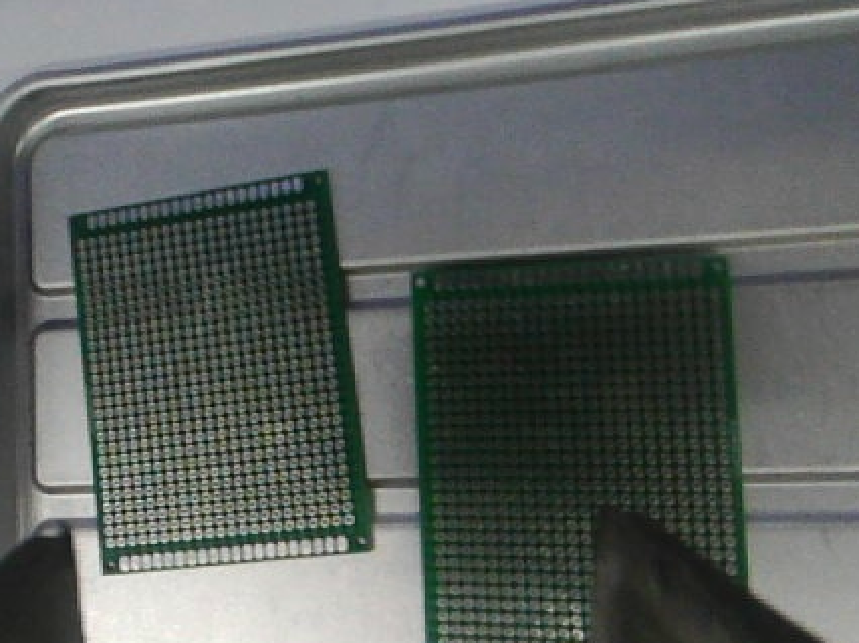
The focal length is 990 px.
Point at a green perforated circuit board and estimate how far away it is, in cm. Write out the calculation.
Position in the image: (575, 379)
Edge pixels: (422, 478), (738, 463)
Size in pixels = √((738 − 422)² + (478 − 463)²) = 316 px
Actual size ≈ 6.0 cm
Depth = focal length × actual size / size in pixels = 990 × 6.0 / 316 = 18.8 cm
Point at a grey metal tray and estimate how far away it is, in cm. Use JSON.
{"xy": [763, 119], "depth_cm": 19.4}
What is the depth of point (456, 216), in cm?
20.7
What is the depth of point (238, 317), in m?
0.216
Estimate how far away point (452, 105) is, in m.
0.208
